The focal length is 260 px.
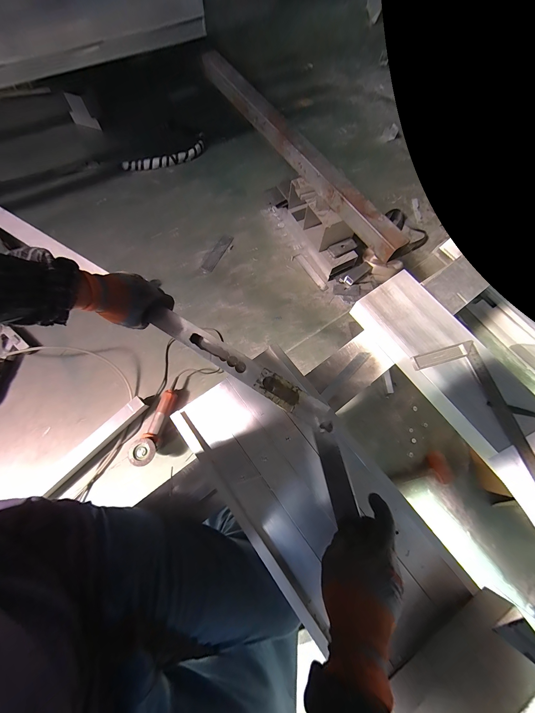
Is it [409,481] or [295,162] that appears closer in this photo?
[409,481]

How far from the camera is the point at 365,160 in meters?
1.62

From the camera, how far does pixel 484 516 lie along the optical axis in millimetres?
977

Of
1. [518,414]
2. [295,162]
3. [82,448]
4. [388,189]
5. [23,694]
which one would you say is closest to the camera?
[23,694]

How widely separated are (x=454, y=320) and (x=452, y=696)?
0.57 meters

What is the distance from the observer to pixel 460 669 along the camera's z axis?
31.9 centimetres

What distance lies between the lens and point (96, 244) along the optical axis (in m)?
1.27

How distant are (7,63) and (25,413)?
4.542ft

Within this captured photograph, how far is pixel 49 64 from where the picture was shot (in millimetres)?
1058

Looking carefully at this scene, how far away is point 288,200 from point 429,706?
1522 millimetres

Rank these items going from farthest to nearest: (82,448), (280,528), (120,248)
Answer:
(120,248), (82,448), (280,528)

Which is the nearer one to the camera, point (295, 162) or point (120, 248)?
point (295, 162)

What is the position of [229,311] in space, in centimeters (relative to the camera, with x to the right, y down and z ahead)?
(-17.6, -20.7, 118.6)

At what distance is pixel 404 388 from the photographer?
110.2 cm

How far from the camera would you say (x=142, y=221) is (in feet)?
4.39

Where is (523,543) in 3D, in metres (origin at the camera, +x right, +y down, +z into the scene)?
(0.933, 0.682, 0.933)

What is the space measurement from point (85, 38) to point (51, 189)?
672mm

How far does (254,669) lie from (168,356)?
3.116ft

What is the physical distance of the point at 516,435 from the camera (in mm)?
477

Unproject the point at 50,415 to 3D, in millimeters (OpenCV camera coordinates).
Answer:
(-870, 235, 1029)

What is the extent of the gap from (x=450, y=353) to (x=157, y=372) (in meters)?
1.01

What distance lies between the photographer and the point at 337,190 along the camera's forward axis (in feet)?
3.17

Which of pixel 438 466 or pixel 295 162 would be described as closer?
pixel 438 466
